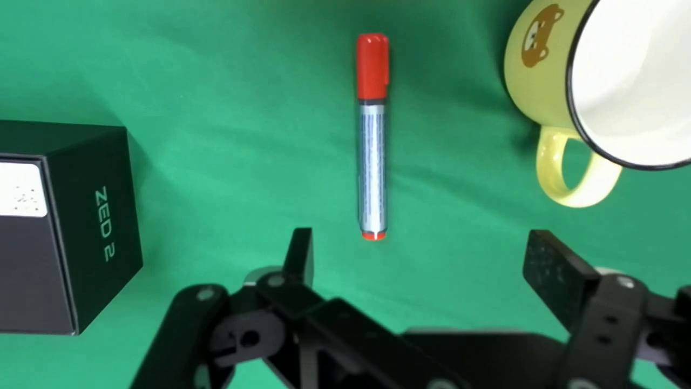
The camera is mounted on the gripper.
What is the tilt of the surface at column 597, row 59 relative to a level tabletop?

4 deg.

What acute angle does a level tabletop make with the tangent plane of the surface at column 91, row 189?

89 deg.

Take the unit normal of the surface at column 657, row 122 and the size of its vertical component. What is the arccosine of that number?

85 deg.

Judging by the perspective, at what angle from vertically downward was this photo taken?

20 deg.

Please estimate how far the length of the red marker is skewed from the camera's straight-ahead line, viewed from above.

3 deg.

